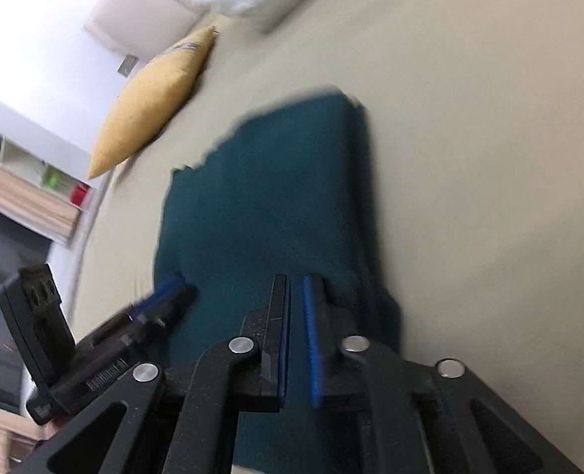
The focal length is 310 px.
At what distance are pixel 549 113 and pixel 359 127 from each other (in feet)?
0.434

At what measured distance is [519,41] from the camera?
0.134 m

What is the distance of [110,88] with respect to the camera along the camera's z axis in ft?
5.942

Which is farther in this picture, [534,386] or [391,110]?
[391,110]

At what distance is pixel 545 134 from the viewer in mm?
115

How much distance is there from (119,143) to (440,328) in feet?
2.400

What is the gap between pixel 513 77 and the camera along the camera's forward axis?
13.5cm

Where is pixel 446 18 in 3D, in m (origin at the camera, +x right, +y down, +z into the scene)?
(0.130, -0.179, 0.186)

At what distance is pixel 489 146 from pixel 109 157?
0.774m

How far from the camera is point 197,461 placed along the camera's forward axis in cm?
4.5

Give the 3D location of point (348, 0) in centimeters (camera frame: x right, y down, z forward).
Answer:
(7.1, -29.4, 30.1)

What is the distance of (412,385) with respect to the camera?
0.069 meters

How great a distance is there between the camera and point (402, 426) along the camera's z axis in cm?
5.3

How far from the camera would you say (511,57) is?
138mm

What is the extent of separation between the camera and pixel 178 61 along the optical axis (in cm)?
59.9

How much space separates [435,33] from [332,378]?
25.4 centimetres

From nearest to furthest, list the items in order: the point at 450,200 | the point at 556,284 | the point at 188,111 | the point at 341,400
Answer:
the point at 341,400, the point at 556,284, the point at 450,200, the point at 188,111

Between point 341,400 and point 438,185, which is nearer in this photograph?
point 341,400

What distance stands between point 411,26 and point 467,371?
0.271m

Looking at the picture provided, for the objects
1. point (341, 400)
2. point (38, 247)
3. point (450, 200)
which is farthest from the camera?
point (38, 247)

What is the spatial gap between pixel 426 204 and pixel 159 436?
15.9cm

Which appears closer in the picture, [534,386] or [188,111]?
[534,386]

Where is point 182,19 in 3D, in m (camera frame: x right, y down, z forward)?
(-0.612, -1.183, 1.323)
